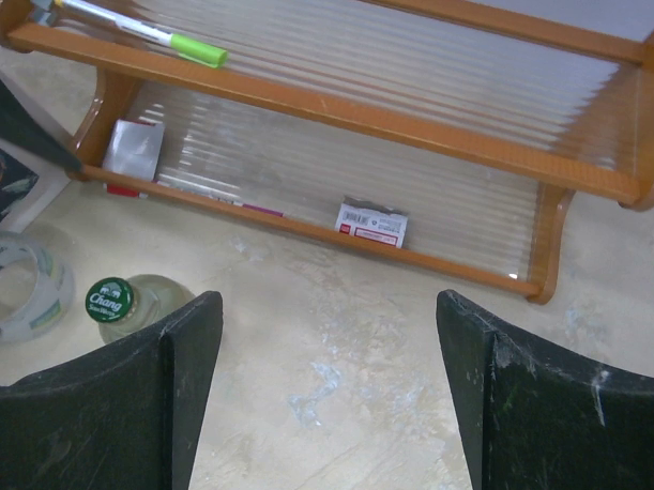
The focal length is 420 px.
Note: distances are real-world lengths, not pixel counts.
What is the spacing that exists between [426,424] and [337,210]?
8.94 inches

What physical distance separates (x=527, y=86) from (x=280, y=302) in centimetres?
38.3

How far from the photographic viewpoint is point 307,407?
38.0cm

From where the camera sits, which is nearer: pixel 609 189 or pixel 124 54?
pixel 609 189

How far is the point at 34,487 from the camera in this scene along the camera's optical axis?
60mm

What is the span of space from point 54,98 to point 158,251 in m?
0.235

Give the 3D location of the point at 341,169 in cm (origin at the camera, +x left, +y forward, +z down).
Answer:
(-1.6, 46.5, -8.3)

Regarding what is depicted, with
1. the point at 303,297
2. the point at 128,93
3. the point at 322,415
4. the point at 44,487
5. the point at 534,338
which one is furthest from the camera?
the point at 128,93

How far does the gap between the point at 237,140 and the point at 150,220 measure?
129 millimetres

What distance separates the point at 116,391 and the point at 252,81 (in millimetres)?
273

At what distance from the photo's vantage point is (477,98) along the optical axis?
0.495 meters

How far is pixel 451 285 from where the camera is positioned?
16.68 inches

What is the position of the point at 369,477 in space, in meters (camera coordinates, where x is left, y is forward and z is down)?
(-0.037, 0.361, 0.204)

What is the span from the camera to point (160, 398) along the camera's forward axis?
0.313 ft

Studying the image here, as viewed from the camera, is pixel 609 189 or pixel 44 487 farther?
pixel 609 189

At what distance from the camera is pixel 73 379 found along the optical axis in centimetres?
7.5

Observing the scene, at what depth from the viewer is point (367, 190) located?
45.7cm

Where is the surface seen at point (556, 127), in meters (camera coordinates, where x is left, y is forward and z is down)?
(-0.246, 0.447, -0.126)

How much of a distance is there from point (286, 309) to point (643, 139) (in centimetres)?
32.3

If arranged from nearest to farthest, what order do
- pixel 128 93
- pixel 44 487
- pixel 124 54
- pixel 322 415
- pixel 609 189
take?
pixel 44 487, pixel 609 189, pixel 124 54, pixel 322 415, pixel 128 93

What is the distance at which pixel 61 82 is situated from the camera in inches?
19.45

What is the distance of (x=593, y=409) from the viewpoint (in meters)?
0.059

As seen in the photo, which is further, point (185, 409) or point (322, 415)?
point (322, 415)
